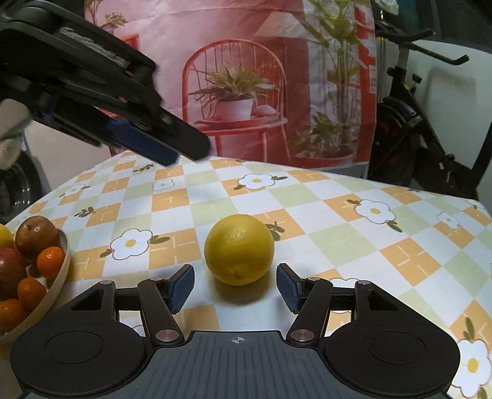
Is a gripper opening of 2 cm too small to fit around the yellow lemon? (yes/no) Yes
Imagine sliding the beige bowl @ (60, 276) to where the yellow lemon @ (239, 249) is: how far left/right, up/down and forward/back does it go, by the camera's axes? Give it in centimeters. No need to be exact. 18 cm right, then 4 cm up, then 1 cm back
